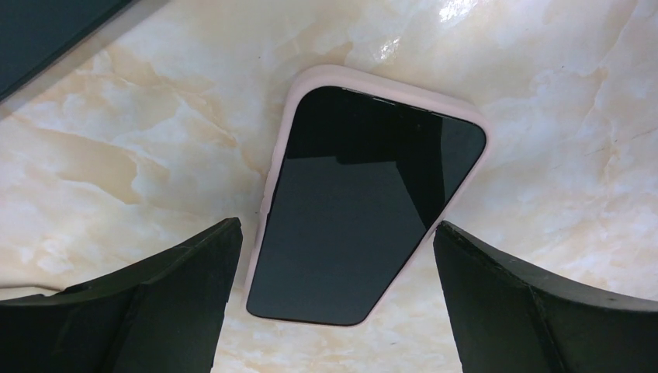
larger camera distance point (582, 300) or the phone at pixel (365, 193) = phone at pixel (365, 193)
sensor-to-point (337, 16) distance (inches) = 4.0
camera range to the table at pixel (559, 155) (inches) = 5.5
camera range to point (136, 204) (inches) = 5.8
sensor-to-point (144, 359) distance (inches) = 3.0
camera-to-point (367, 349) distance (inches) = 10.0
which nearer point (343, 135) vs point (289, 353) = point (343, 135)
the phone at pixel (365, 193) → the table at pixel (559, 155) length (inches) = 3.3
